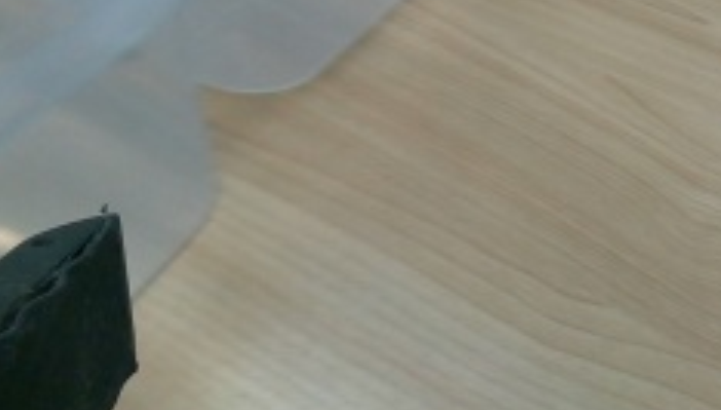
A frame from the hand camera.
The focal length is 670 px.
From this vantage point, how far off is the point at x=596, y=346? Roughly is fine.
approximately 20cm
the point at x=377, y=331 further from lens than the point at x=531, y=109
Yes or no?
no
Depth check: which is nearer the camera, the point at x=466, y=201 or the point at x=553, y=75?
the point at x=466, y=201
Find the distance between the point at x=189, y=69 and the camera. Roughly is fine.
approximately 18cm
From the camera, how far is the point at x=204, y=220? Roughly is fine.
approximately 22cm
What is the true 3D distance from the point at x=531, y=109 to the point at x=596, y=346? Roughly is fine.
approximately 9cm
